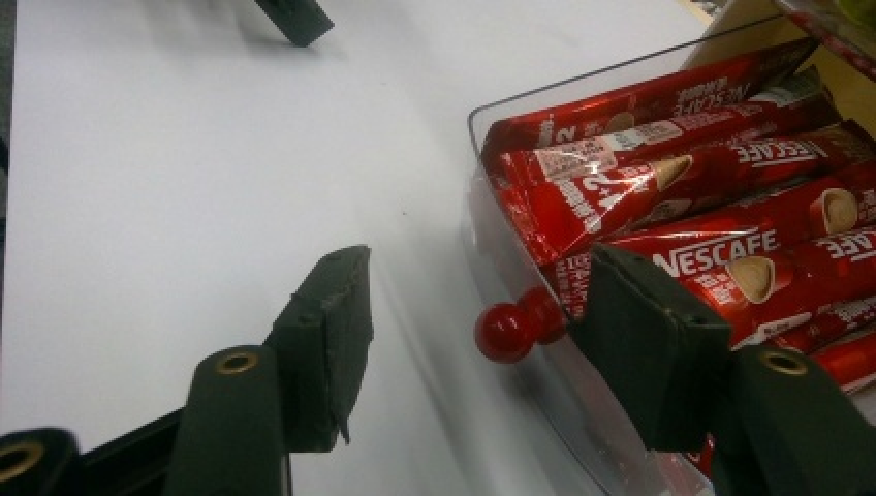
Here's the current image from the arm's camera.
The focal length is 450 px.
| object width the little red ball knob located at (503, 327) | 1.4 centimetres |
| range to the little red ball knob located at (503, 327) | 10.7 centimetres |
